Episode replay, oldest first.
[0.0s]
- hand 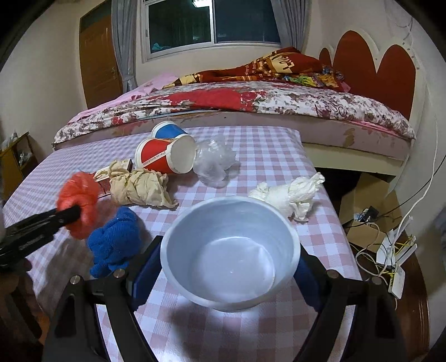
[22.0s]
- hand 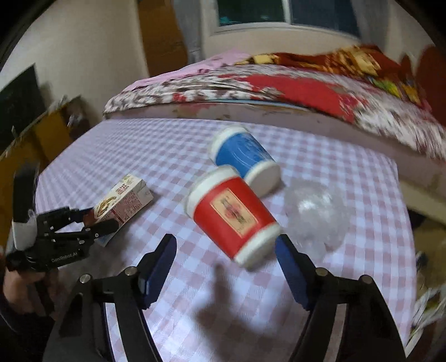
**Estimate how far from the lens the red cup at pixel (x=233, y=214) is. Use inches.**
5.4 inches.

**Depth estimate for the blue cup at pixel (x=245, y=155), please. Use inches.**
7.7 inches.

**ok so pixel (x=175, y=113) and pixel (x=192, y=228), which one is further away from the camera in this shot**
Pixel (x=175, y=113).

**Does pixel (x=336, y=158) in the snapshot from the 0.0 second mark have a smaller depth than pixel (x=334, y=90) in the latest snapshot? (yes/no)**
No.

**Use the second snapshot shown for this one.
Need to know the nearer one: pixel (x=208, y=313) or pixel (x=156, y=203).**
Pixel (x=208, y=313).

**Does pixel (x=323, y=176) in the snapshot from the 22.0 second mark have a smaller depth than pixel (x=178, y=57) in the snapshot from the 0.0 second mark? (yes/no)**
Yes.

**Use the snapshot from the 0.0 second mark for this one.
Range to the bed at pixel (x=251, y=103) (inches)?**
18.6 inches.

